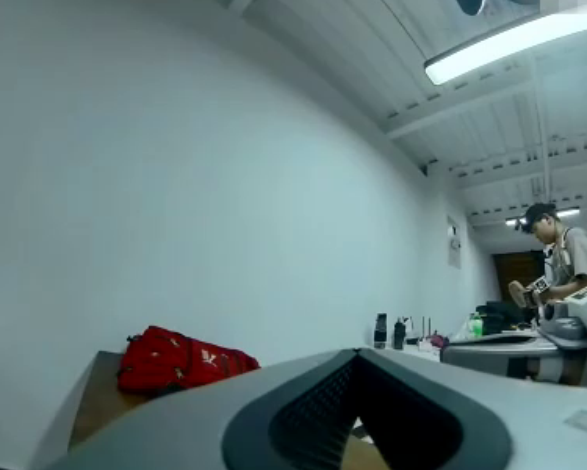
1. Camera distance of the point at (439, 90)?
1.62 m
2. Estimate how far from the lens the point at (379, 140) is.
2.06 m
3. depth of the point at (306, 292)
1.35 m
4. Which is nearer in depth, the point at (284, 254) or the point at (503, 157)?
the point at (284, 254)
